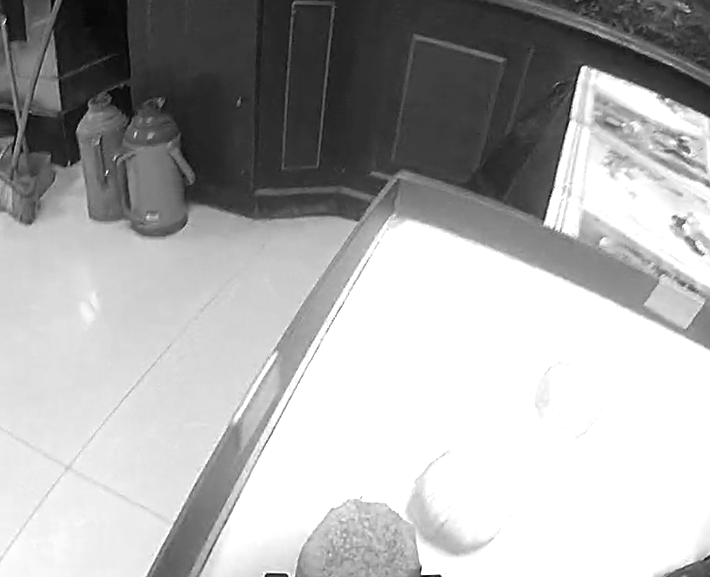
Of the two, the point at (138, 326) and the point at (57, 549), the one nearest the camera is the point at (57, 549).
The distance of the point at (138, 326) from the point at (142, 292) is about 0.12 m.
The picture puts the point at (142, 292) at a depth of 1.38 m.
